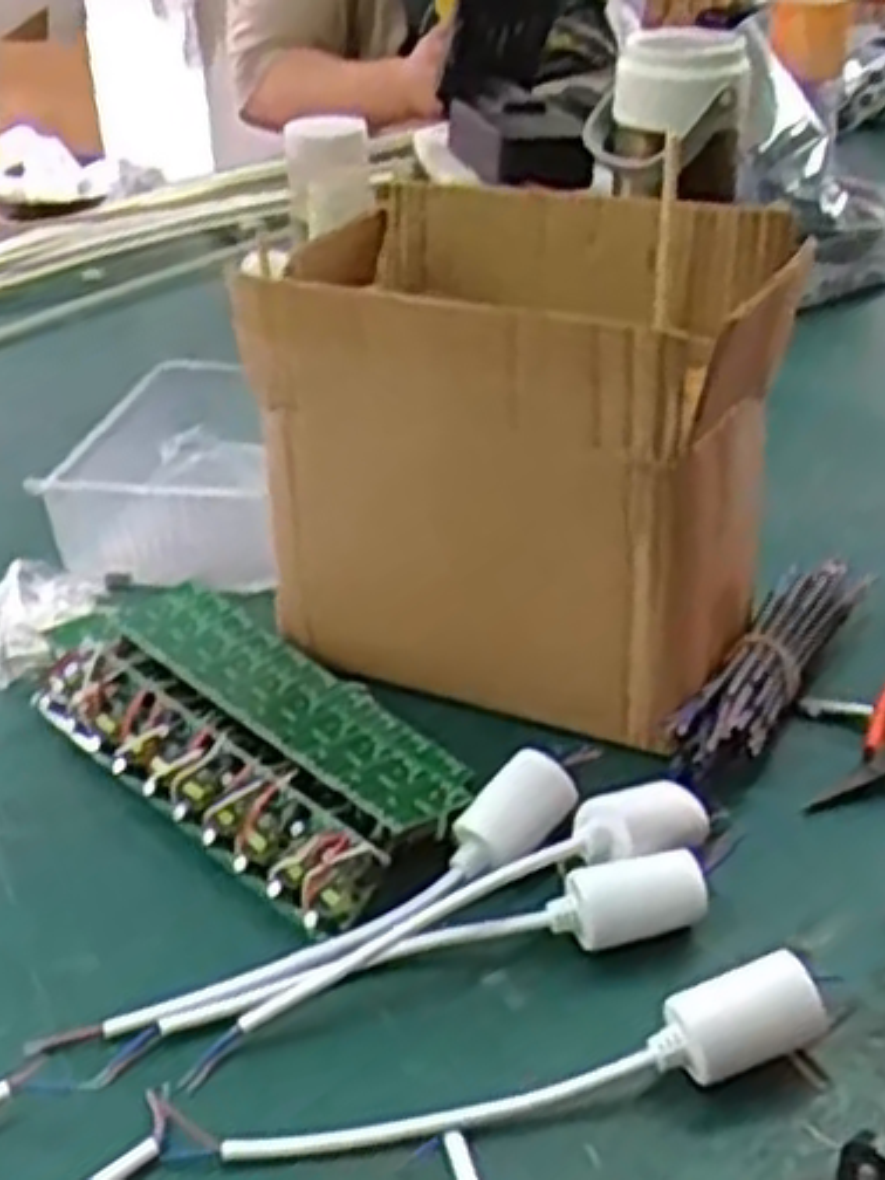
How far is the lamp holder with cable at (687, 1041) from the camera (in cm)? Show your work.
Endpoints: (219, 1161), (804, 963)
Physical size ≈ 18.9 cm
Size in pixels = sqrt((804 - 219)^2 + (1161 - 963)^2) = 618 px
Focal length ≈ 1470 px
Depth = focal length * physical size / size in pixels = 1470 * 18.9 / 618 = 45.0 cm
